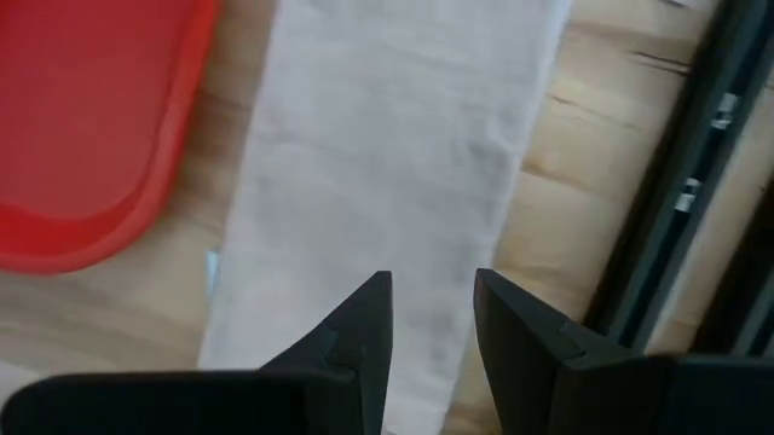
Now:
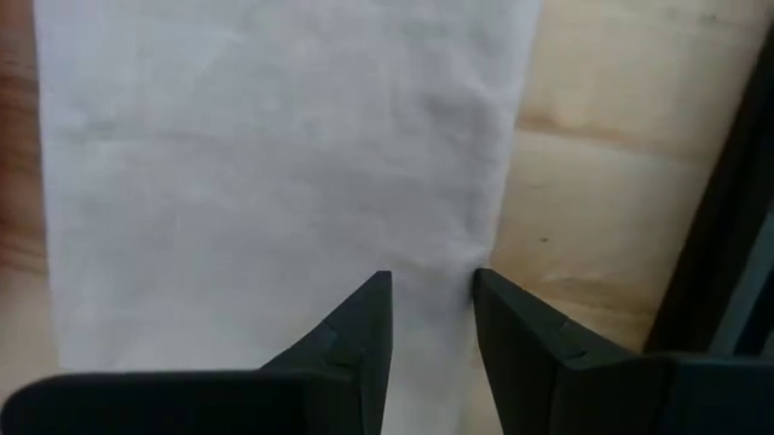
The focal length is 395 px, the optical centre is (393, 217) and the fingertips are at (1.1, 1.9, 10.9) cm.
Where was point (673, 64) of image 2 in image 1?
[609, 147]
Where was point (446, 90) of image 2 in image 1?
[482, 141]
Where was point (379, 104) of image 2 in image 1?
[443, 143]
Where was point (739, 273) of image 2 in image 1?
[636, 270]
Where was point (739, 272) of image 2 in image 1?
[636, 269]
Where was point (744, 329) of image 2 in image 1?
[637, 304]
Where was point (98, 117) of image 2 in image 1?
[284, 129]
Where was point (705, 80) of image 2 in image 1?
[626, 158]
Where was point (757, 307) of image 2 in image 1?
[644, 291]
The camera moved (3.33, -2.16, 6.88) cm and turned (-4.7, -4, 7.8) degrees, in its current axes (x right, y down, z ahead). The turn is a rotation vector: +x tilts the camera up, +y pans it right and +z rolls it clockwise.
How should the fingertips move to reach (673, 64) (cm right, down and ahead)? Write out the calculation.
In image 1: (609, 147)
Lens distortion: small
Without the rotation = (609, 147) rotated by (4.7, 4, -7.8) degrees = (637, 77)
Disparity in x = 637 − 673 = -36 px
Pixels from centre = 637 − 393 = 244 px
Depth = (focal length × move right − pixels from centre × move ahead) / disparity = (395 × 3.33 − 244 × 6.88) / (-36) = (1315.35 − 1678.72) / (-36) = -363.37 / (-36) = 10.1 cm
Right of the camera = (x − centre x) × depth / focal length = (673 − 393) × 10.1 / 395 = 7.2 cm
Down from the camera = (y − centre y) × depth / focal length = (64 − 217) × 10.1 / 395 = -3.9 cm
From the fingertips = (right, down, depth) − fingertips = (7.2, -3.9, 10.1) − (1.1, 1.9, 10.9) = (6.1, -5.8, -0.8) cm
Between the fingers? no
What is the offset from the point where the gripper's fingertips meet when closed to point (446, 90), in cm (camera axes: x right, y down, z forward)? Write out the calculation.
In image 1: (482, 141)
Lens distortion: small
Without the rotation = (482, 141) rotated by (4.7, 4, -7.8) degrees = (500, 91)
Disparity in x = 500 − 446 = 54 px
Pixels from centre = 500 − 393 = 107 px
Depth = (focal length × move right − pixels from centre × move ahead) / disparity = (395 × 3.33 − 107 × 6.88) / 54 = (1315.35 − 736.16) / 54 = 579.19 / 54 = 10.7 cm
Right of the camera = (x − centre x) × depth / focal length = (446 − 393) × 10.7 / 395 = 1.4 cm
Down from the camera = (y − centre y) × depth / focal length = (90 − 217) × 10.7 / 395 = -3.4 cm
From the fingertips = (right, down, depth) − fingertips = (1.4, -3.4, 10.7) − (1.1, 1.9, 10.9) = (0.3, -5.3, -0.2) cm
Between the fingers? no
